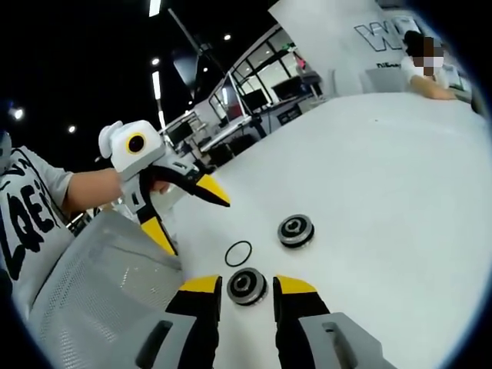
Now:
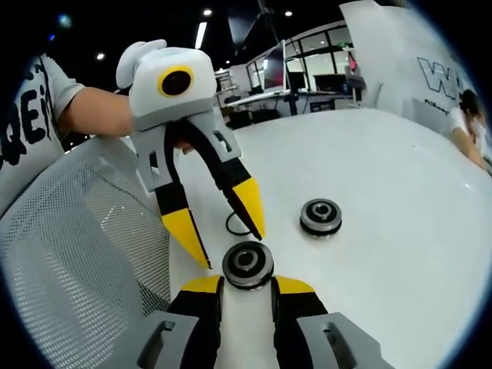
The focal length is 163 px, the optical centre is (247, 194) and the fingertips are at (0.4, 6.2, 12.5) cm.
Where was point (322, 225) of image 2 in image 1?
[297, 237]
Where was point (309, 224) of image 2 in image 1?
[286, 241]
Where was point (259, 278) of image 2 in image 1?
[254, 294]
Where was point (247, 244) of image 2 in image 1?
[241, 271]
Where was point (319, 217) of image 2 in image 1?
[292, 233]
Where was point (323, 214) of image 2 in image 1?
[295, 228]
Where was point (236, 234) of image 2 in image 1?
[233, 266]
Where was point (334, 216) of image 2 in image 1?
[305, 226]
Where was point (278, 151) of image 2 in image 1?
[254, 181]
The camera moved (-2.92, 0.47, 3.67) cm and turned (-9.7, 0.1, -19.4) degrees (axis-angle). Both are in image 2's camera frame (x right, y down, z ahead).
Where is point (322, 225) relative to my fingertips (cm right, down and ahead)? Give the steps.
Match in image 1: (297, 237)
Lens distortion: too large to triangulate
Depth ~ 13.1 cm
Right of the camera ~ 6.6 cm
Down from the camera ~ 2.7 cm
Offset = (right, down, depth) - fingertips = (6.6, 2.7, 13.1) - (0.4, 6.2, 12.5) = (6.2, -3.5, 0.6) cm
Would the fingertips close on that exact spot? no
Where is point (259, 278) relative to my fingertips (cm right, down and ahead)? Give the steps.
Match in image 1: (254, 294)
Lens distortion: too large to triangulate
Depth ~ 10.8 cm
Right of the camera ~ 0.8 cm
Down from the camera ~ 6.2 cm
Offset = (right, down, depth) - fingertips = (0.8, 6.2, 10.8) - (0.4, 6.2, 12.5) = (0.4, 0.0, -1.7) cm
Would the fingertips close on that exact spot? yes
